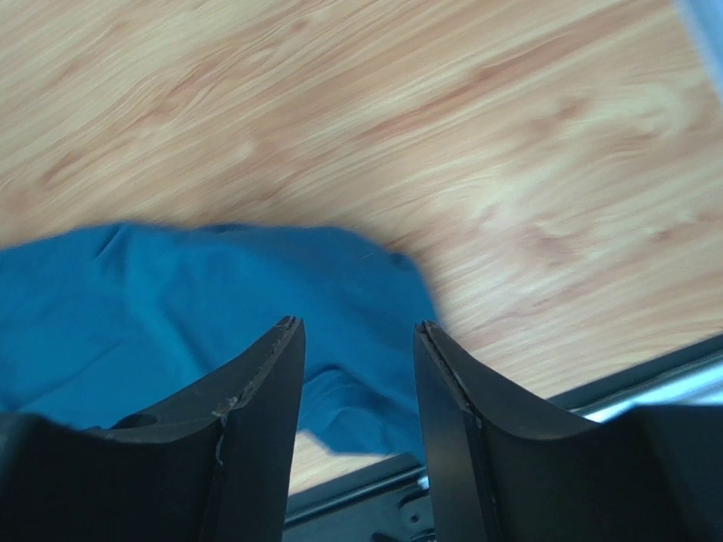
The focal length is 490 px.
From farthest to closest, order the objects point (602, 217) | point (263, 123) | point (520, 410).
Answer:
point (263, 123), point (602, 217), point (520, 410)

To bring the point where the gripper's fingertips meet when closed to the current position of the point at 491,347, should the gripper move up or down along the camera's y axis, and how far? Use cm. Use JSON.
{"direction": "down", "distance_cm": 4.6}

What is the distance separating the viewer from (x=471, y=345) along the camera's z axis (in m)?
0.401

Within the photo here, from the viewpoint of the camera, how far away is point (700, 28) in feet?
1.182

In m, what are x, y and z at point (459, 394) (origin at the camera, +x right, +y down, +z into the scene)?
(0.017, 0.022, 0.086)

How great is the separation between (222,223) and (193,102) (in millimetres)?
111

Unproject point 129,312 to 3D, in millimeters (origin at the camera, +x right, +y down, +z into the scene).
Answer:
(-215, 38, 448)

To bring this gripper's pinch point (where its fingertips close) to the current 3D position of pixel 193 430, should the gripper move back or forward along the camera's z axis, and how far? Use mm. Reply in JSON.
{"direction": "back", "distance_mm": 85}

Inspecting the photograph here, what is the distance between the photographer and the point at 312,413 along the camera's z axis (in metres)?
0.402

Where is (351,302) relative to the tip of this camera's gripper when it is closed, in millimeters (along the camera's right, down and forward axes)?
(-6, 8, 243)

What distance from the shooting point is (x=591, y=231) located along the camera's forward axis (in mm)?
381

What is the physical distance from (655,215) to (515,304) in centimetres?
12.5

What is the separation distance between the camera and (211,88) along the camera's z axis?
0.426 m

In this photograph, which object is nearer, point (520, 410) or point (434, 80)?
point (520, 410)

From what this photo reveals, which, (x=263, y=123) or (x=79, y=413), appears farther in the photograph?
(x=79, y=413)

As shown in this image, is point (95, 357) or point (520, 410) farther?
point (95, 357)

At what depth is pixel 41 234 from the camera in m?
0.461

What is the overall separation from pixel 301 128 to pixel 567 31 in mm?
224

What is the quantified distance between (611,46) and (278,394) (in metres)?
0.390

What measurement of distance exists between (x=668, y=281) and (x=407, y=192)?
0.701 feet

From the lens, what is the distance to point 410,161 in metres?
0.401

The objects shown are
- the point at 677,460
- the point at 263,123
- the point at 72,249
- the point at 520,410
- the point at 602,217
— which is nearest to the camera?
the point at 677,460

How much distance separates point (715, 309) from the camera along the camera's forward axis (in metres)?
0.369

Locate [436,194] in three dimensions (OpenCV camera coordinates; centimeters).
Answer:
(6.1, -6.3, 39.9)

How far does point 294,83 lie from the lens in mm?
413

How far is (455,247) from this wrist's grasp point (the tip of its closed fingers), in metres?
0.264

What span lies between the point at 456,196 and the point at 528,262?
7.8 cm
